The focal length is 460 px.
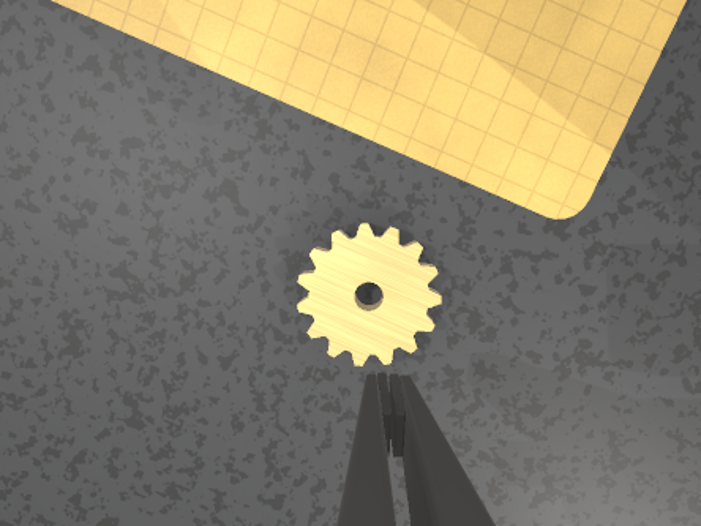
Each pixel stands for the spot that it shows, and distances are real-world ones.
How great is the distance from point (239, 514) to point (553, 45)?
23.2 cm

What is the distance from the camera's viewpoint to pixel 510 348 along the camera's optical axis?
18.8 centimetres

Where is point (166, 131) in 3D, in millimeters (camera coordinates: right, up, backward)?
(-72, 52, -187)

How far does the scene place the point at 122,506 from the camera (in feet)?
0.67

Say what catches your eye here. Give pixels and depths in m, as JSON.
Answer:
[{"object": "gear", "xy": [368, 319], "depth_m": 0.178}]

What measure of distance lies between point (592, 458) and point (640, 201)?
0.11 m

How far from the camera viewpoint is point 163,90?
0.18 metres

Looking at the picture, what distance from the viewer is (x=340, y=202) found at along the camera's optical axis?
186mm

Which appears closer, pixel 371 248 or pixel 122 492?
pixel 371 248

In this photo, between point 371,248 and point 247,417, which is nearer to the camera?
point 371,248

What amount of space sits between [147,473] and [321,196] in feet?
0.47

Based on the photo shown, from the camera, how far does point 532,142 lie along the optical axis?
0.586 feet

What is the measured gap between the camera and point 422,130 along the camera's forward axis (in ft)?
0.59

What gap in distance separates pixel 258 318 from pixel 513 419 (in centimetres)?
11.6

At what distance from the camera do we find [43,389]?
201 millimetres

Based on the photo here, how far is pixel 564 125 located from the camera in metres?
0.18

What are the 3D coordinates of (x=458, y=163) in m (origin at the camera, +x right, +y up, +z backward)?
(0.043, 0.039, -0.181)
